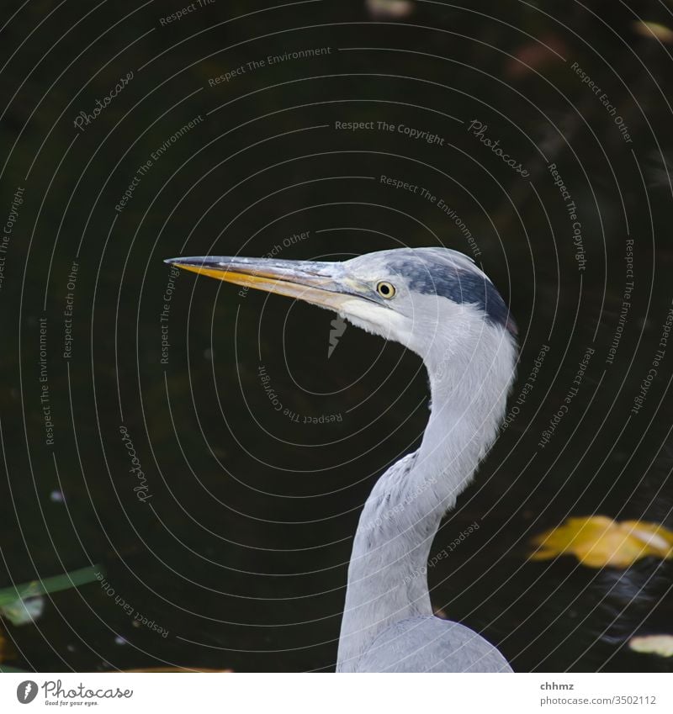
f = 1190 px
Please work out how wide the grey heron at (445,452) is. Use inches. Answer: Probably around 9.4 in.
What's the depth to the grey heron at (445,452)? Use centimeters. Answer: That's 67.9 cm.
